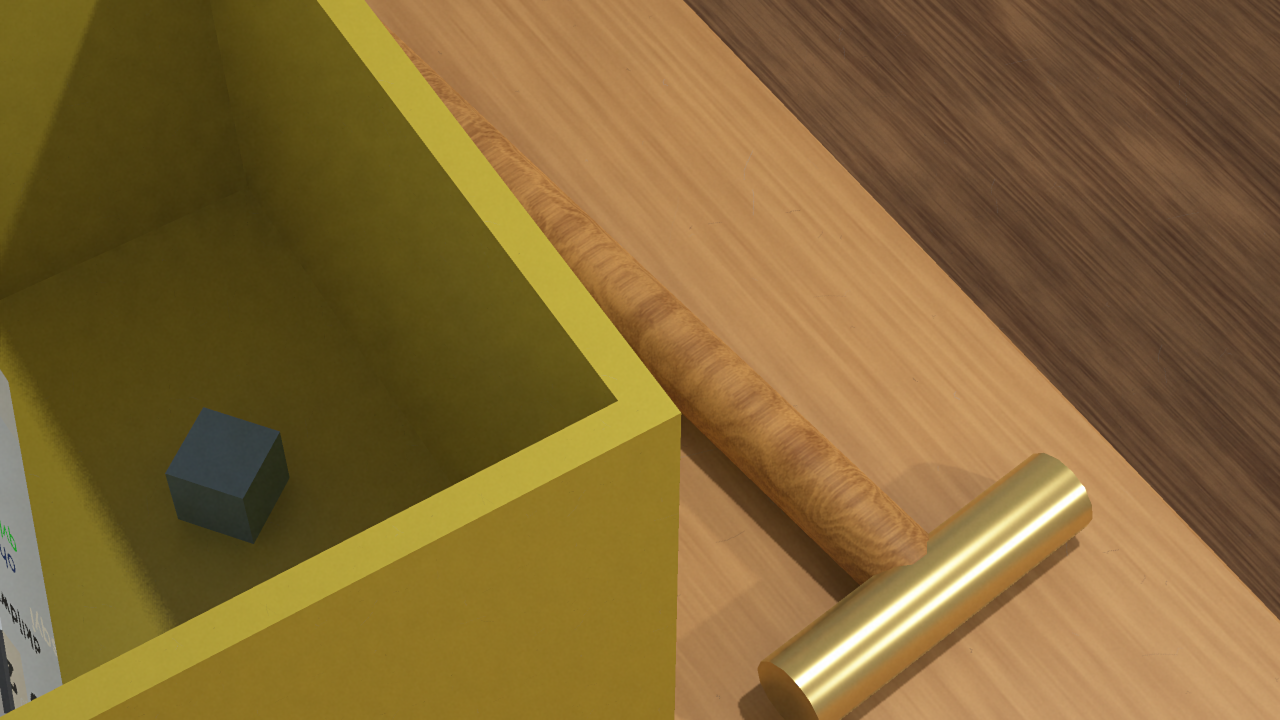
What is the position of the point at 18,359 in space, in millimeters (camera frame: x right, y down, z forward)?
(-197, 0, 793)

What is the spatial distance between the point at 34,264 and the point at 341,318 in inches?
3.99

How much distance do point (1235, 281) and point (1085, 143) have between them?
15.9 cm

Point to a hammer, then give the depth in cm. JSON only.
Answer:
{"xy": [804, 470], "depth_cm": 74.3}

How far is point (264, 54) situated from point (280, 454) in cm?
12.0

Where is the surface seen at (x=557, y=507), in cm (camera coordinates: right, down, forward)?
(-1.9, 3.4, 57.8)

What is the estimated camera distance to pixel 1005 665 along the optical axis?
0.732 meters

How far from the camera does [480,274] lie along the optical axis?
0.635 metres

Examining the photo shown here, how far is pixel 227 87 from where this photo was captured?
2.605 ft

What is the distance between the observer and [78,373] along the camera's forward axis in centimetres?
79.0

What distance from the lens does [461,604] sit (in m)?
0.586

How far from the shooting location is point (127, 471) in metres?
0.768

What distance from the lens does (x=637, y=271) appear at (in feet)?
2.582

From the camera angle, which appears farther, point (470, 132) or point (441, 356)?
point (470, 132)

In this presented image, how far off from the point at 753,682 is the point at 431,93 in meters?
0.206

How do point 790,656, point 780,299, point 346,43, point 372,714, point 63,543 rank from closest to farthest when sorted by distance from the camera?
point 372,714 < point 346,43 < point 790,656 < point 63,543 < point 780,299

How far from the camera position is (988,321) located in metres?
0.805
